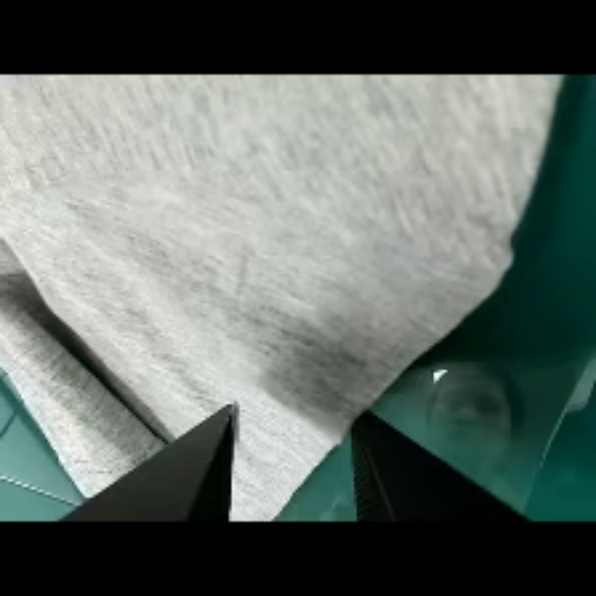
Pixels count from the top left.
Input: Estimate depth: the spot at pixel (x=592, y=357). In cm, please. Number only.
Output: 11.8
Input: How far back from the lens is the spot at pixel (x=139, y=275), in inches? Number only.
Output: 6.4
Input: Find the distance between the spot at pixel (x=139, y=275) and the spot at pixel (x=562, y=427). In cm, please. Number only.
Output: 10.9
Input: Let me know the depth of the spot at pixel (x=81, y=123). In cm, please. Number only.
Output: 13.5
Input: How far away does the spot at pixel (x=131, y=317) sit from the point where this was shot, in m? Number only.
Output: 0.179
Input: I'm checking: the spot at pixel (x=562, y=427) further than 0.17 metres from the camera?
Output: no
